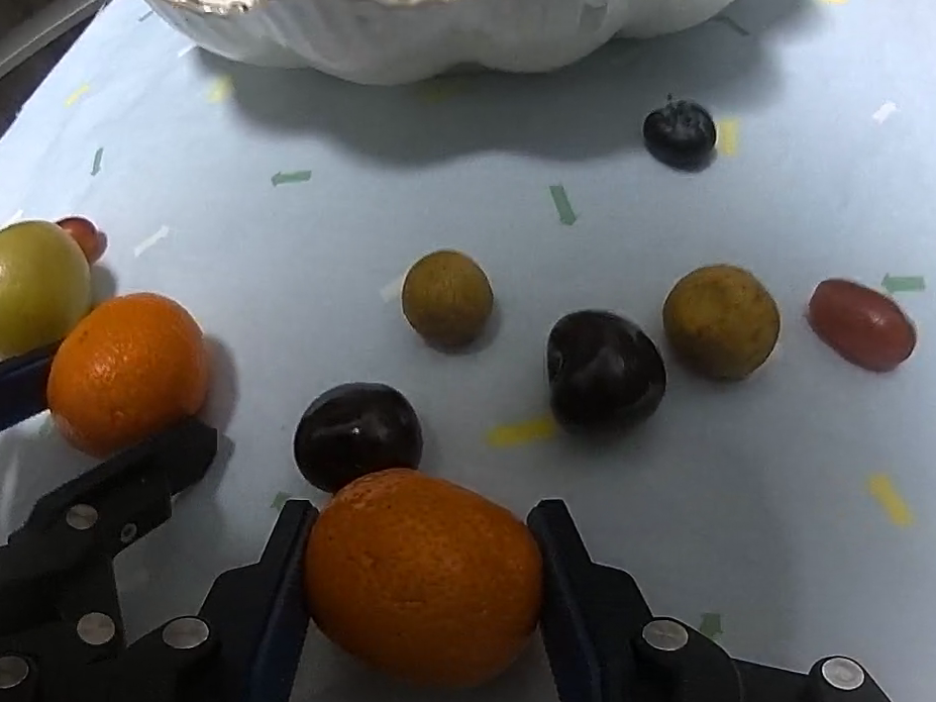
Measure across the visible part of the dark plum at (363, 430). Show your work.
Physical span ≈ 2.8 cm
Opposite edges: (294, 452), (416, 414)
Span in pixels = √((416 - 294)² + (452 - 414)²) = 128 px
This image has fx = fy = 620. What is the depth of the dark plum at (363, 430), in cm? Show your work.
Depth = focal length · physical span / span in pixels = 620 · 2.8 / 128 = 13.6 cm
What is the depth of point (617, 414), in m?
0.126
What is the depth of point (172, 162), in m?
0.219
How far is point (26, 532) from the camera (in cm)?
10.5
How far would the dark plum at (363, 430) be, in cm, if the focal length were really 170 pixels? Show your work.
Depth = focal length · physical span / span in pixels = 170 · 2.8 / 128 = 3.7 cm
